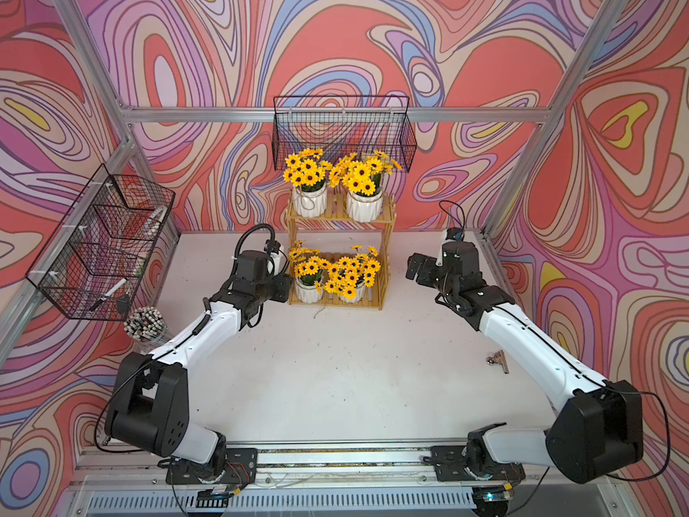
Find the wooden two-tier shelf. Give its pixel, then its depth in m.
(335, 259), 0.899 m
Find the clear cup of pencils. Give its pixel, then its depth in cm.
(146, 325), 77.1 cm
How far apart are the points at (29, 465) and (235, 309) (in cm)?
50.2
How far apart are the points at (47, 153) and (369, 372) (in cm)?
90.3
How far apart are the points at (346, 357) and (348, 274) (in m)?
0.237
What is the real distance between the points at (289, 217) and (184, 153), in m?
0.422
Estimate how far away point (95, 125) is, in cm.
83.5
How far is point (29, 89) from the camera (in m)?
0.639
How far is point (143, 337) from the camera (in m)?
0.764
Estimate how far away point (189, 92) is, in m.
0.885
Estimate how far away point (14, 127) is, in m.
0.605
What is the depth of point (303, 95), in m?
0.907
